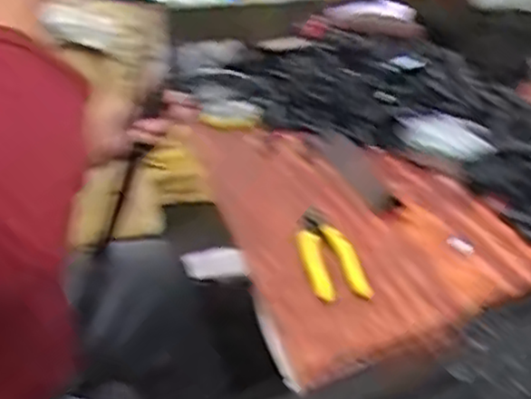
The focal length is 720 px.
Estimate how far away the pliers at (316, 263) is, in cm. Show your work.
Edges: (315, 208), (353, 293)
Real size parallel to the image plane ≈ 10.2 cm
Apparent size = √((353 - 315)² + (293 - 208)²) = 93 px
Distance = focal length × real size / apparent size = 720 × 10.2 / 93 = 79.0 cm
